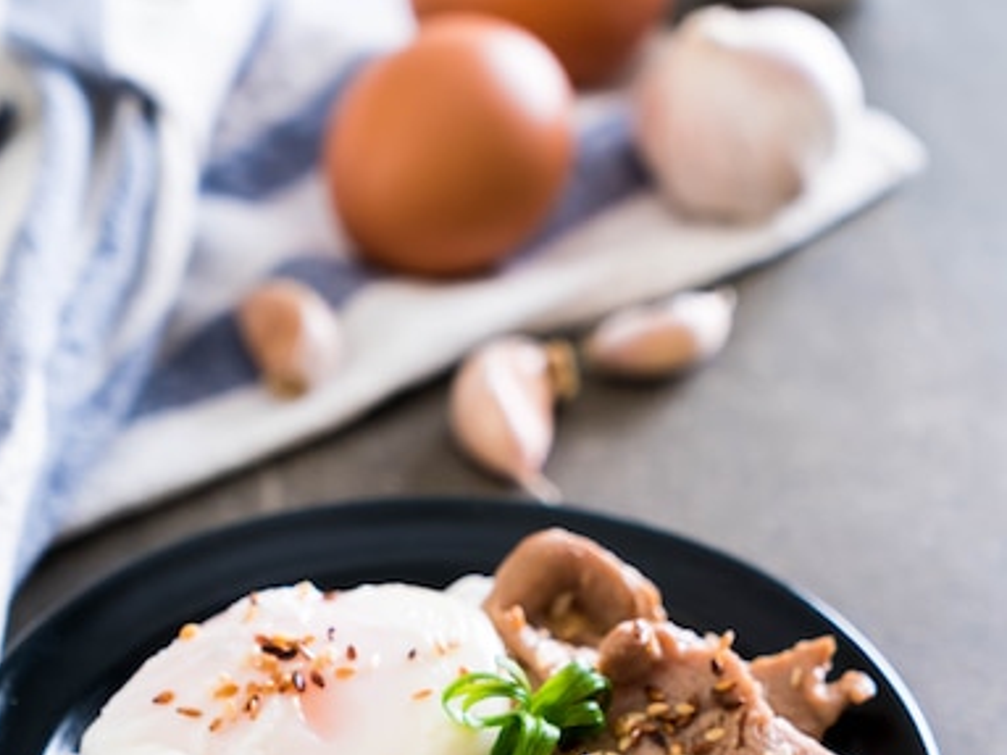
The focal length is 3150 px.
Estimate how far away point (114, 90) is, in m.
0.713
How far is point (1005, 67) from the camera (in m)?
0.826
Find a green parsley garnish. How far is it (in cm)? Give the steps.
Location: (527, 714)
Endpoints: (453, 719), (603, 703)
Size in pixels = √((603 − 453)² + (719 − 703)²) = 151 px
True size ≈ 2.6 cm
Depth = focal length × true size ÷ size in pixels = 3150 × 2.6 ÷ 151 = 54.2 cm
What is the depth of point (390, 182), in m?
0.706
